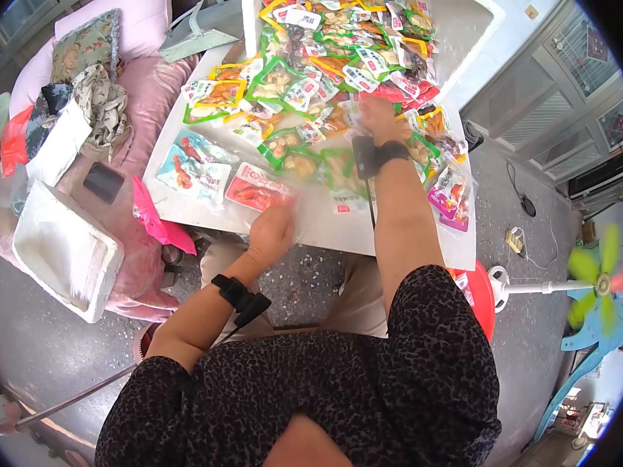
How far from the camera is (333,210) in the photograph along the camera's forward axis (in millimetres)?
438

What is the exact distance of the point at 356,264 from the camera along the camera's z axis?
0.562 m

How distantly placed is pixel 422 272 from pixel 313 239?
0.782ft

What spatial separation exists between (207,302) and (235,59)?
0.585 m

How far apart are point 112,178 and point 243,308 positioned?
0.468 meters

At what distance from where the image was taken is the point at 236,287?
13.85 inches

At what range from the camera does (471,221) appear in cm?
49.0

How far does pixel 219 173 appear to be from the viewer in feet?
1.363

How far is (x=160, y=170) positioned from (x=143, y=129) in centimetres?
19.6

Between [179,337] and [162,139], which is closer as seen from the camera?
[179,337]

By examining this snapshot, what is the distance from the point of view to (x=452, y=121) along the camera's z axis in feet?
1.836

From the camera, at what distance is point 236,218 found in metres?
0.421

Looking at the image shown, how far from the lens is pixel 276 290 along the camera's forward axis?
34.02 inches

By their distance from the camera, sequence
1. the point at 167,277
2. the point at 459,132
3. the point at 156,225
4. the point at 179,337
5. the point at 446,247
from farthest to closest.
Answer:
the point at 167,277, the point at 459,132, the point at 446,247, the point at 156,225, the point at 179,337

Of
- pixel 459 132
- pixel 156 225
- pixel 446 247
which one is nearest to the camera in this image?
pixel 156 225

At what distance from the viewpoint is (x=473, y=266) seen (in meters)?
0.486

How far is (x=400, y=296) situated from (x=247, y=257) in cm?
24.9

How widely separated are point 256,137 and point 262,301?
1.046 feet

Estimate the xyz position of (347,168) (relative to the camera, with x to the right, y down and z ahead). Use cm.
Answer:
(7.4, -13.0, 46.8)

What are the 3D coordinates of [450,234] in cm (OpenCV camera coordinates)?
(31.9, 0.3, 47.8)

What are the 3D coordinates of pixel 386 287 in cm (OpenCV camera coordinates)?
(9.2, 6.6, 27.6)

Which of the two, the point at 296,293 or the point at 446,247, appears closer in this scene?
the point at 446,247

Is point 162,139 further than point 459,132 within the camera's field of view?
No
